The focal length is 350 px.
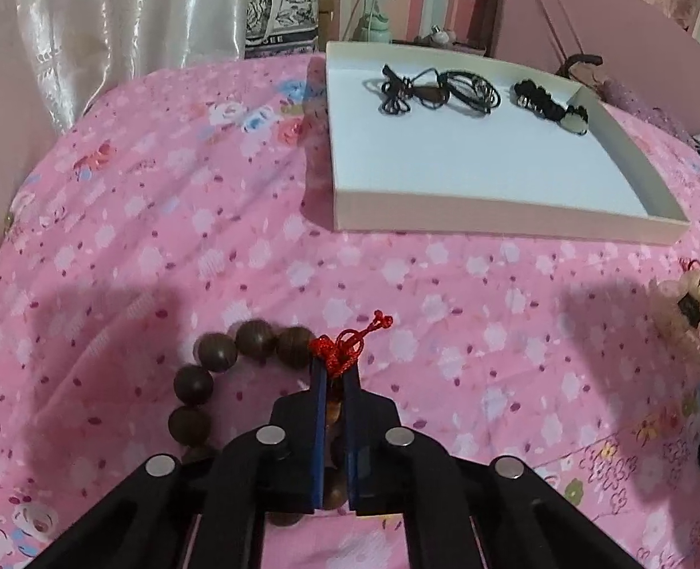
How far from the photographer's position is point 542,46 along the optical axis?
0.920 m

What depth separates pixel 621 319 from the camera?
0.632 feet

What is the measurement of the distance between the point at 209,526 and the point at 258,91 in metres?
0.336

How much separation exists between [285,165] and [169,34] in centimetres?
46.8

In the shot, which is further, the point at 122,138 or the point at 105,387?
the point at 122,138

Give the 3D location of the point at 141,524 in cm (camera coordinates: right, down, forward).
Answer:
(-3.5, 4.1, 4.2)

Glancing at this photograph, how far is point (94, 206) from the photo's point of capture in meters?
0.203

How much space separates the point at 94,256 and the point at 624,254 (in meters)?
0.389

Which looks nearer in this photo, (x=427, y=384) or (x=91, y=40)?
(x=427, y=384)

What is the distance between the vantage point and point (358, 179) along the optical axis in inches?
9.38

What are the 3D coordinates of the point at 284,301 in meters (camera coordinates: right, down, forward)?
(-0.034, 0.009, 0.185)

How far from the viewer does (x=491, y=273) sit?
205mm

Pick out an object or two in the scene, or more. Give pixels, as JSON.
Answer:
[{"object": "red knot", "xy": [347, 346]}, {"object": "brown wooden bead bracelet", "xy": [213, 357]}]

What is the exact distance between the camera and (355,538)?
12.5 centimetres

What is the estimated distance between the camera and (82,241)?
0.185 m

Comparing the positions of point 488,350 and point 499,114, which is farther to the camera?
point 499,114

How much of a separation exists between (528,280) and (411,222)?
8.4cm

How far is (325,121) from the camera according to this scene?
0.896 feet
